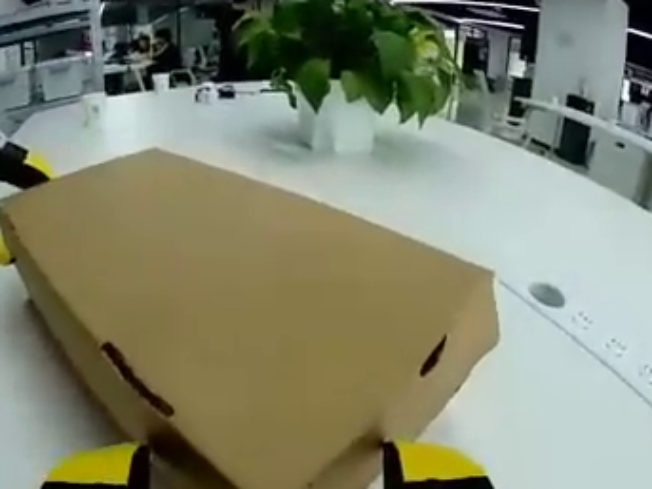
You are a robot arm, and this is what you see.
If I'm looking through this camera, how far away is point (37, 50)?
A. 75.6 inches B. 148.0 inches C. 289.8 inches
B. 148.0 inches
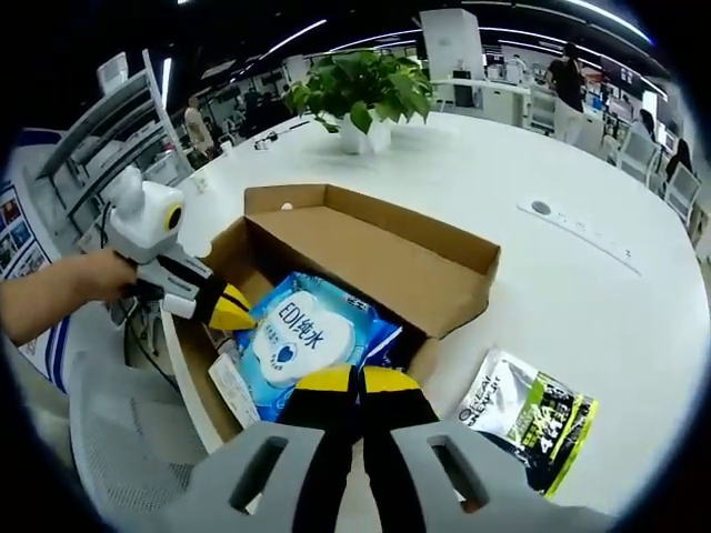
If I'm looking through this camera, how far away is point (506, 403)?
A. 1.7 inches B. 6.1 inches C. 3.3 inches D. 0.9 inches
B. 6.1 inches
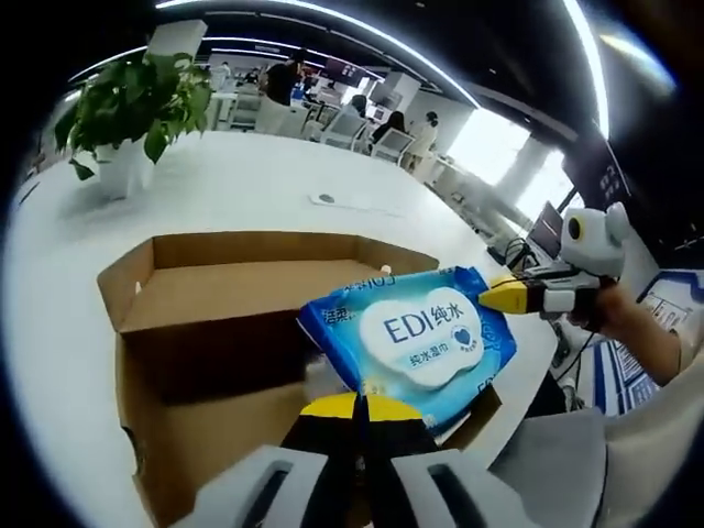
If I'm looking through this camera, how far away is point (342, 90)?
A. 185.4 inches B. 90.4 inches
B. 90.4 inches
